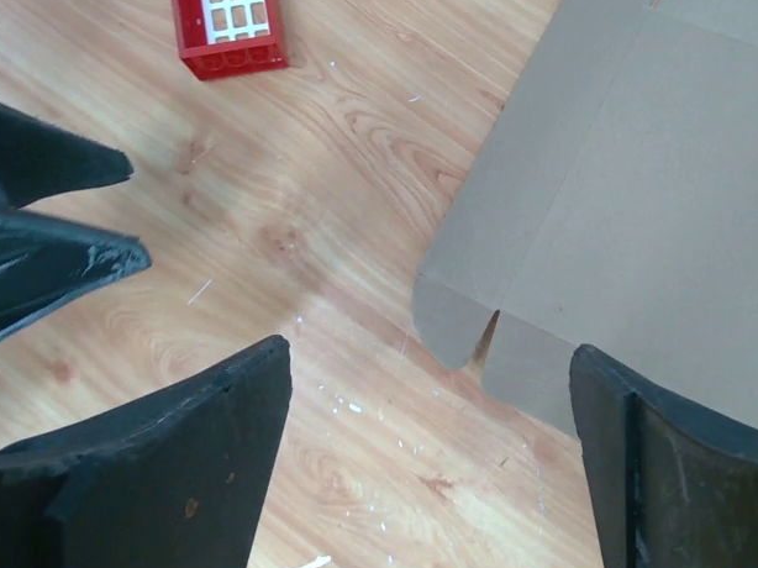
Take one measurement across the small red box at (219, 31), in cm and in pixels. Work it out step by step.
Actual span: about 7.1 cm
Opposite edges: (176, 38), (282, 23)
Apparent span = sqrt((282 - 176)^2 + (38 - 23)^2) = 107 px
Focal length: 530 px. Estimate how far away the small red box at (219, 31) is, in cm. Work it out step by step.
Depth = focal length * actual span / apparent span = 530 * 7.1 / 107 = 35.2 cm
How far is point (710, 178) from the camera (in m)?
0.364
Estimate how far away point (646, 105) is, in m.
0.379
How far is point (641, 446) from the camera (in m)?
0.091
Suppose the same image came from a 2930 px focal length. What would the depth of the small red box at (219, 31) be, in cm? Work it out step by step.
Depth = focal length * actual span / apparent span = 2930 * 7.1 / 107 = 194.4 cm
